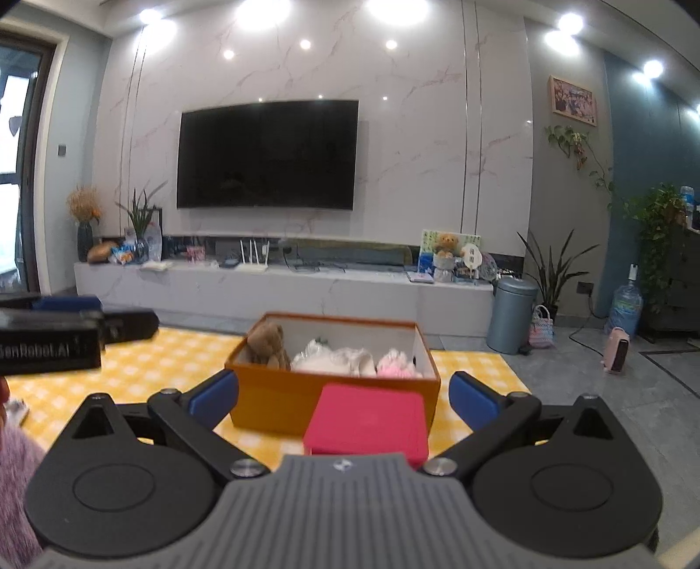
Prompt: Where along the depth axis is the spot at pixel 326,28, counting from the camera in cm? Return JSON.
Response: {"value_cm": 165}

Prompt: What's the depth of the spot at pixel 595,284 in this frame in cm? Return JSON.
Response: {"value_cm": 196}

Prompt: What's the distance from my viewpoint to the spot at pixel 198,144 in cm? Return JSON.
Response: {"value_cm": 185}

Prompt: Is the camera more than 90 centimeters away from the spot at pixel 267,237? Return JSON.
Response: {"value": true}

Prompt: What's the range from the camera to the spot at pixel 597,142 in cm? Return JSON.
Response: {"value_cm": 166}

